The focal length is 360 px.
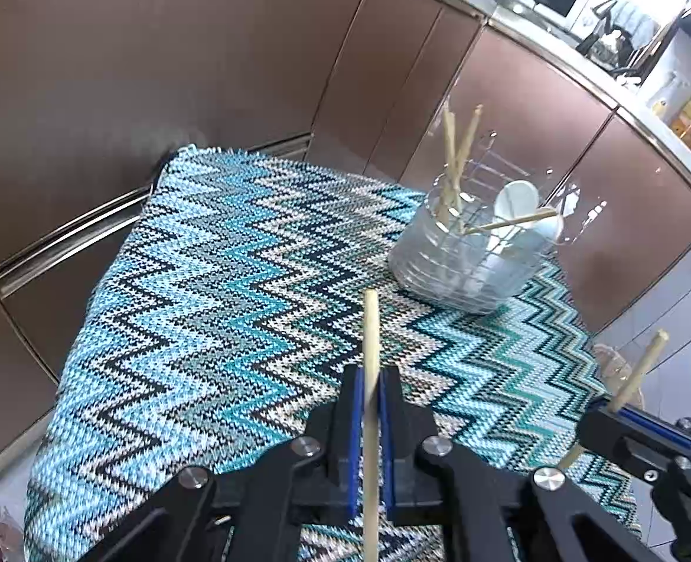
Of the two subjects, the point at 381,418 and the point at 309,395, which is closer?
the point at 381,418

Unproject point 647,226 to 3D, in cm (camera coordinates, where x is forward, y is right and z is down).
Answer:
(78.4, 88.1, -16.3)

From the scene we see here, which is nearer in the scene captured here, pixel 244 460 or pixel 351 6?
pixel 244 460

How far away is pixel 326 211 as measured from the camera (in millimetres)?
417

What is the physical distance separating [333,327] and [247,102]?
33.8 centimetres

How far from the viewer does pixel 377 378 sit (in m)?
0.117

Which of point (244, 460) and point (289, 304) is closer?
point (244, 460)

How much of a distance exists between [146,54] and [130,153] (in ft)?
0.393

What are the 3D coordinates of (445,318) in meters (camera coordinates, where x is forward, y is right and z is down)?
(0.373, 0.106, 0.040)

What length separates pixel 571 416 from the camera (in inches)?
13.25

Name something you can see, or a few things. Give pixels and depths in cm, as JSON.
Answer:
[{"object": "wooden chopstick", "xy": [370, 349], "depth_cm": 12.0}, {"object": "zigzag knit cloth", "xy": [212, 308], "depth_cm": 29.6}]

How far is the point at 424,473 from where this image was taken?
0.073m

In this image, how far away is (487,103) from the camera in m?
0.926

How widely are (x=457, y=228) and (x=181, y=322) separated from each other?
25.3 centimetres

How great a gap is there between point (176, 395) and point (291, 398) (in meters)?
0.089

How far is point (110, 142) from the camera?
31.2 cm

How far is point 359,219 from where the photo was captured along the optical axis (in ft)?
1.400

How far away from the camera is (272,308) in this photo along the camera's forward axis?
0.315 metres
